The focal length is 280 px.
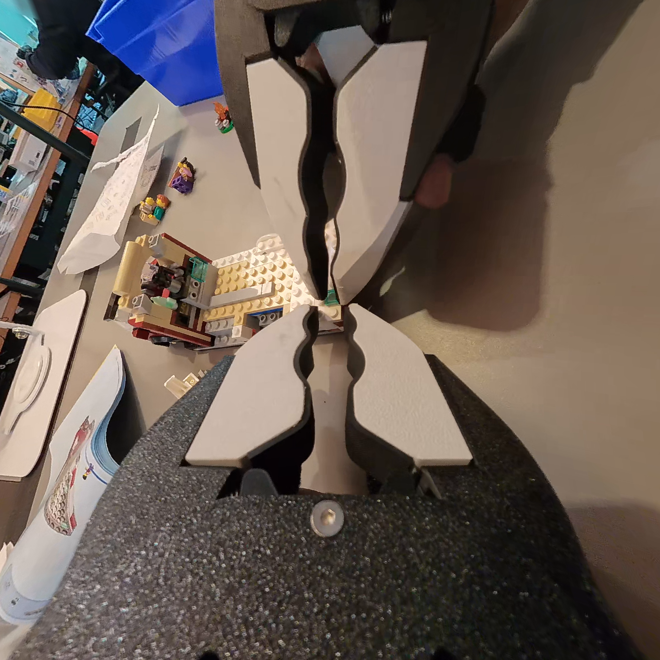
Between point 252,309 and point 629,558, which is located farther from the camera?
point 252,309

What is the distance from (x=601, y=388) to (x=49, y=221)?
210.1 cm

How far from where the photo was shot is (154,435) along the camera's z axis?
0.068 metres

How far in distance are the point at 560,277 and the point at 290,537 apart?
139 millimetres

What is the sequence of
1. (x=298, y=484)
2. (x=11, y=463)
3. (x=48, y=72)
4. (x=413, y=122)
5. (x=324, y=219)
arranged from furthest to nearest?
(x=48, y=72), (x=11, y=463), (x=298, y=484), (x=324, y=219), (x=413, y=122)

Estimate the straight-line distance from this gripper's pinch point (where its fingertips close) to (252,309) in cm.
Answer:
5.9

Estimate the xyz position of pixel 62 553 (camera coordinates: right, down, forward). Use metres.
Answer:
(-0.172, 0.143, 0.178)

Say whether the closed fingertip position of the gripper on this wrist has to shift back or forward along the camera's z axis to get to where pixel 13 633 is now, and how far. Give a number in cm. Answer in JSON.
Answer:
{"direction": "forward", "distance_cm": 5.6}

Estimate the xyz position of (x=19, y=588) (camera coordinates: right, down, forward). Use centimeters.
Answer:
(-20.1, 16.8, 17.9)

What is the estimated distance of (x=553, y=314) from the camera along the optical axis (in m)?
0.115

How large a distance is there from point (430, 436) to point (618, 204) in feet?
0.432

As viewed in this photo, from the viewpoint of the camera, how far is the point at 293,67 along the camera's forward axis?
97 mm

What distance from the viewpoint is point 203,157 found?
1.042 feet

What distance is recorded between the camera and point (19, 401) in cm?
34.5

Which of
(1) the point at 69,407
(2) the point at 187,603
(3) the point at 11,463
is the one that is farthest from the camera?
(3) the point at 11,463

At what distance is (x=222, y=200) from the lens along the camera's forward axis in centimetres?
27.1

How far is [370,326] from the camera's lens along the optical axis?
109 mm

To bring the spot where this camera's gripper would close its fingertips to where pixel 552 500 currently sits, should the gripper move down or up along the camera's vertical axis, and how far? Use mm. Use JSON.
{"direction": "down", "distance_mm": 44}

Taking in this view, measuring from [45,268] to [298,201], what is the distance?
185.5 cm

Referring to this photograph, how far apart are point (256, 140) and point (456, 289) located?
0.111 m

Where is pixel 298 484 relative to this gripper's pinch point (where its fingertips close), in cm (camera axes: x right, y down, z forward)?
(-1.6, 9.2, 0.3)

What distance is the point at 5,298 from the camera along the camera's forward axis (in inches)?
47.33

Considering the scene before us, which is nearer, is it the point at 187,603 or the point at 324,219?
the point at 187,603

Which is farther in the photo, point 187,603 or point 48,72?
point 48,72

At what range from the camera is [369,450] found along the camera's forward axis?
0.069 meters

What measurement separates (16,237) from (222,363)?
6.104 feet

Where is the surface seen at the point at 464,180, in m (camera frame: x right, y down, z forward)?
(0.074, -0.082, 0.152)
